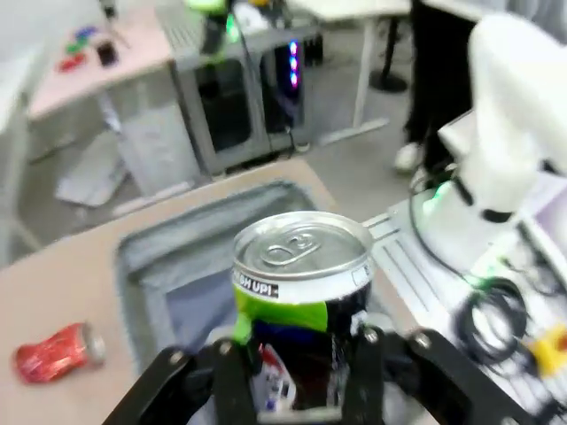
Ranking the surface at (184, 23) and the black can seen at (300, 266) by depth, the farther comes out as the surface at (184, 23).
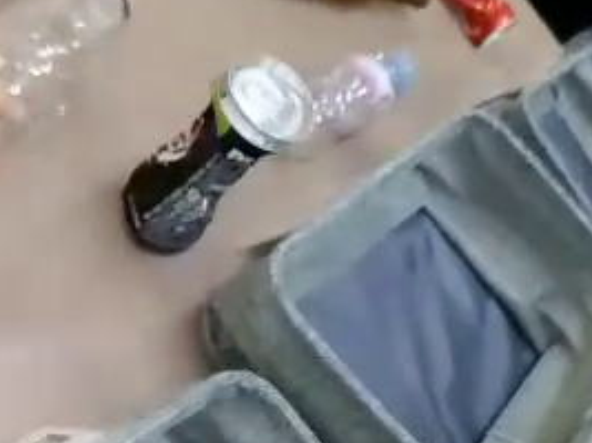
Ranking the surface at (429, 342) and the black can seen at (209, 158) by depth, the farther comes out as the surface at (429, 342).
